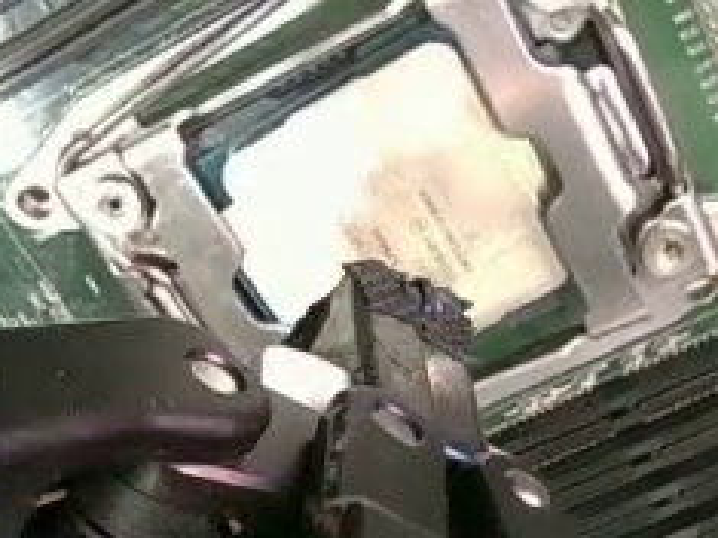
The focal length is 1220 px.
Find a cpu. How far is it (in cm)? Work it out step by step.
Location: (383, 203)
Opposite edges: (259, 292), (530, 143)
Size in pixels = √((530 - 259)² + (292 - 143)²) = 309 px
True size ≈ 4.6 cm
Depth = focal length × true size / size in pixels = 1220 × 4.6 / 309 = 18.2 cm
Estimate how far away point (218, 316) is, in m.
0.19
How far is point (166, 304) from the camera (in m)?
0.20
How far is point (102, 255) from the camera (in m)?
0.19
